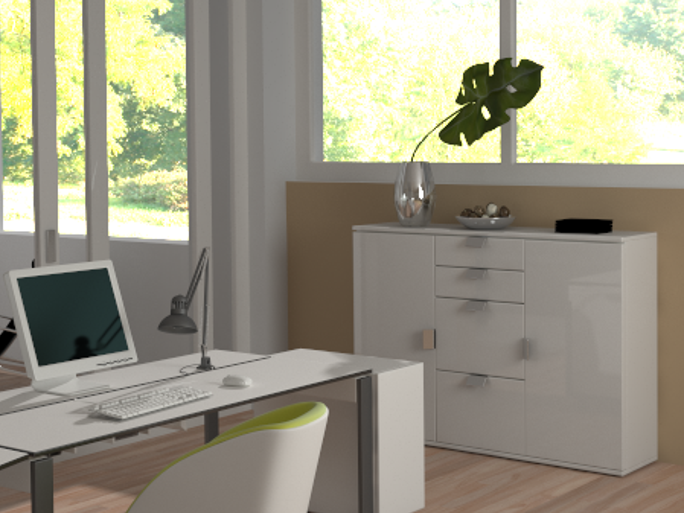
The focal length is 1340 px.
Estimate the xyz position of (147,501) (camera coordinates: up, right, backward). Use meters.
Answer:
(-0.67, -0.53, -3.71)

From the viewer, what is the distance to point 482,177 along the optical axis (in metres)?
6.99

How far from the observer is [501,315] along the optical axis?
6448 mm

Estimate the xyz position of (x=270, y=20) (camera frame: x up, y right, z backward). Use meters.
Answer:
(1.33, -0.40, -7.51)

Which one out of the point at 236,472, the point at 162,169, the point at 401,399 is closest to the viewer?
the point at 236,472

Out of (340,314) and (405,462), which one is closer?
(405,462)

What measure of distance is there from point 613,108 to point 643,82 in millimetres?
202

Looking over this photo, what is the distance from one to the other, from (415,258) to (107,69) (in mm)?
1810

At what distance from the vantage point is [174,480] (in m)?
3.68

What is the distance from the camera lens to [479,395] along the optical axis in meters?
6.57

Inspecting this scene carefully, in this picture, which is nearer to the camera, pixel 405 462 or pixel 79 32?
pixel 405 462

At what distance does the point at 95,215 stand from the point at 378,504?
238cm

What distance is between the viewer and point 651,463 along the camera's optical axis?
640 cm

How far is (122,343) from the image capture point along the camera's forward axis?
482 cm

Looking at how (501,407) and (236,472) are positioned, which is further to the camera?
(501,407)

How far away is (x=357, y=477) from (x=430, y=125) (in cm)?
259

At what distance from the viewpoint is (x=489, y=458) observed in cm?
652

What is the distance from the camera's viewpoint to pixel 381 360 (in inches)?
211

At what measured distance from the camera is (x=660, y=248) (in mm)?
6324

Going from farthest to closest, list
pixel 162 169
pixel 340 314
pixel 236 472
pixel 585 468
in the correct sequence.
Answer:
pixel 340 314, pixel 162 169, pixel 585 468, pixel 236 472

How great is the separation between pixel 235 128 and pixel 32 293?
3.08 m

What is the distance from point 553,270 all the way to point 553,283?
64 millimetres

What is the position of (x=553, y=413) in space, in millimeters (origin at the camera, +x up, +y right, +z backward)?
(-731, 991, -6319)
